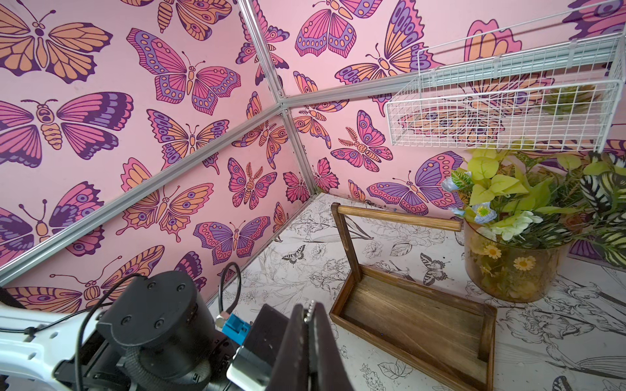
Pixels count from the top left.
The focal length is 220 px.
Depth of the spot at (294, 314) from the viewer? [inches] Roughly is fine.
3 in.
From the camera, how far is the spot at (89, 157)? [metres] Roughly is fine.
0.53 m.
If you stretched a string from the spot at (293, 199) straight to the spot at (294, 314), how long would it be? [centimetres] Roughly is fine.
92 cm.
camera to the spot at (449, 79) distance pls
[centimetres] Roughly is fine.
44 cm.
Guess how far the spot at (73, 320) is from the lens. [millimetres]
236 mm.
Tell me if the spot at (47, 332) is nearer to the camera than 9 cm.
No.
